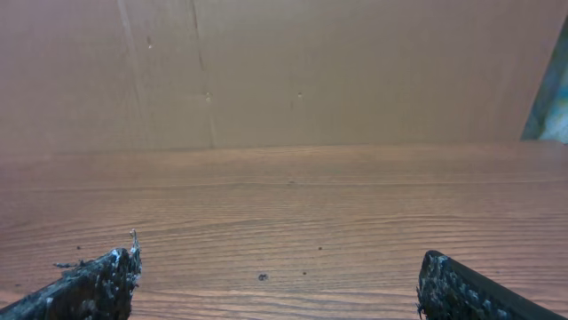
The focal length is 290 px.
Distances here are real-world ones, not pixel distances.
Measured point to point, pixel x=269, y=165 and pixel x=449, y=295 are 48 cm apart.
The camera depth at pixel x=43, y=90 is 60 cm.
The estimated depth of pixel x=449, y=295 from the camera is 8 cm.
